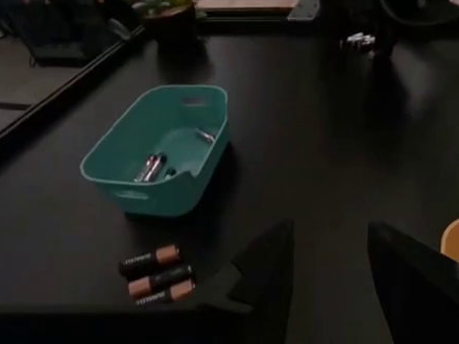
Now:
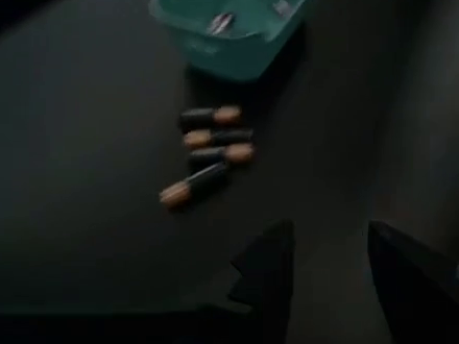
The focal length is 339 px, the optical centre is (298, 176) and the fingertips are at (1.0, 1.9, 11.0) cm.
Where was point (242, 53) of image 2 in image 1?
[172, 192]
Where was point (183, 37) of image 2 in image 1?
[112, 190]
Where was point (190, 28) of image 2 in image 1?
[117, 183]
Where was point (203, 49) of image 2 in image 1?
[135, 196]
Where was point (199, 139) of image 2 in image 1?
[141, 287]
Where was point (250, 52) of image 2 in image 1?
[180, 190]
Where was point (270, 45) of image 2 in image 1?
[198, 178]
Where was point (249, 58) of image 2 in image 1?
[181, 195]
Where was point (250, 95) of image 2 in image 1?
[192, 221]
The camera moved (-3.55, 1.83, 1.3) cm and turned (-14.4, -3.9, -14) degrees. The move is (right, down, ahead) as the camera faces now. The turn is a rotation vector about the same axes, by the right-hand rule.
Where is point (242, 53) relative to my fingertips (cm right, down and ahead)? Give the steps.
In image 1: (172, 192)
Lens distortion: small
Without the rotation = (172, 192) rotated by (14.4, 3.9, 14) degrees = (204, 78)
Shift in x = 204 - 242 = -38 px
Pixels from centre = 204 - 298 = -94 px
Depth = (focal length * move right - pixels from centre * move ahead) / shift = (339 * (-3.55) - (-94) * 1.3) / (-38) = (-1203.45 - (-122.2)) / (-38) = -1081.25 / (-38) = 28.5 cm
Right of the camera = (x - centre x) * depth / focal length = (242 - 298) * 28.5 / 339 = -4.7 cm
Down from the camera = (y - centre y) * depth / focal length = (53 - 176) * 28.5 / 339 = -10.3 cm
Offset = (right, down, depth) - fingertips = (-4.7, -10.3, 28.5) - (1.0, 1.9, 11.0) = (-5.7, -12.2, 17.5) cm
Between the fingers? no
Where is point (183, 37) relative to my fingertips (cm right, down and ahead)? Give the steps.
In image 1: (112, 190)
Lens distortion: small
Without the rotation = (112, 190) rotated by (14.4, 3.9, 14) degrees = (147, 62)
Shift in x = 147 - 183 = -36 px
Pixels from centre = 147 - 298 = -151 px
Depth = (focal length * move right - pixels from centre * move ahead) / shift = (339 * (-3.55) - (-151) * 1.3) / (-36) = (-1203.45 - (-196.3)) / (-36) = -1007.15 / (-36) = 28.0 cm
Right of the camera = (x - centre x) * depth / focal length = (183 - 298) * 28.0 / 339 = -9.5 cm
Down from the camera = (y - centre y) * depth / focal length = (37 - 176) * 28.0 / 339 = -11.5 cm
Offset = (right, down, depth) - fingertips = (-9.5, -11.5, 28.0) - (1.0, 1.9, 11.0) = (-10.5, -13.4, 17.0) cm
Between the fingers? no
